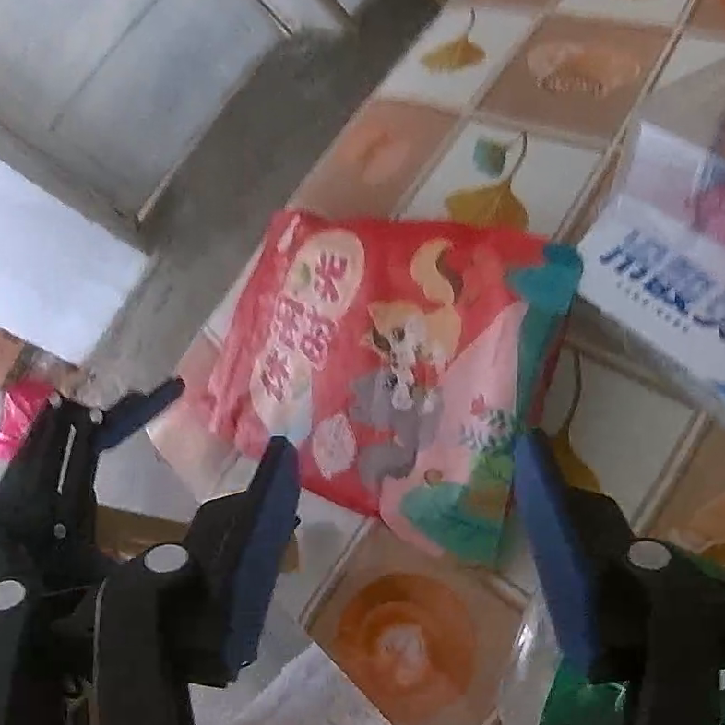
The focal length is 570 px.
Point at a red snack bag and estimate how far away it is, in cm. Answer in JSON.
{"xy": [396, 349], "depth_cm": 23.8}
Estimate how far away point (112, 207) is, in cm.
164.1
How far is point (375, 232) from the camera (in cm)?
26.1
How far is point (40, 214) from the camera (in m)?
1.295
